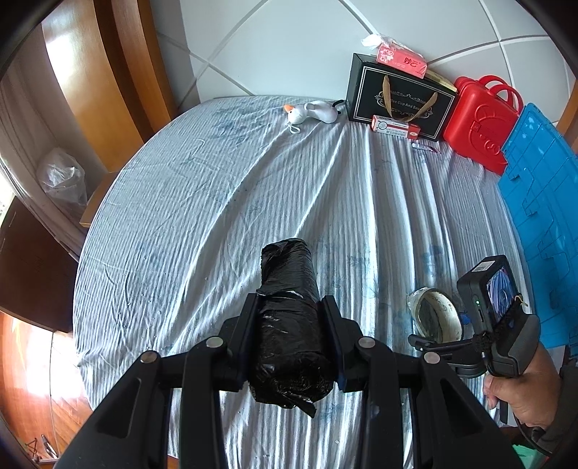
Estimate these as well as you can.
I need to know which of the point at column 315, row 102 and the point at column 238, row 251 is farther from the camera. Comparing how far the point at column 315, row 102 and the point at column 238, row 251 are from the camera, the farther is the point at column 315, row 102.
Estimate the distance from the camera to the point at column 386, row 283. Measure in m. Looking through the camera, the point at column 386, row 283 is about 0.313 meters away.
What's the as-the-crow-flies distance from the point at column 315, row 102 to the point at column 386, row 283? Measure in m. A string stretched from the point at column 315, row 102 to the point at column 386, row 283 would measure 0.440 meters.
Tell me the distance from the viewpoint to the point at column 313, row 148. Measure in m. The camera is separated from the point at column 313, row 148 by 0.456 meters.
What's the range from the camera to the point at column 258, row 268? Measure in m. The point at column 258, row 268 appears at a camera distance of 0.322 meters.
Is it more than 0.2 meters from the camera to the point at column 278, row 202? Yes.
How far is the point at column 351, row 137 from me, looking through this camera? Measure in m. The depth at the point at column 351, row 137 is 0.479 meters.
Distance between the point at column 351, row 137 and the point at column 278, row 202 please
Measure in m. The distance from the point at column 351, row 137 to the point at column 278, row 202 is 0.267 meters.
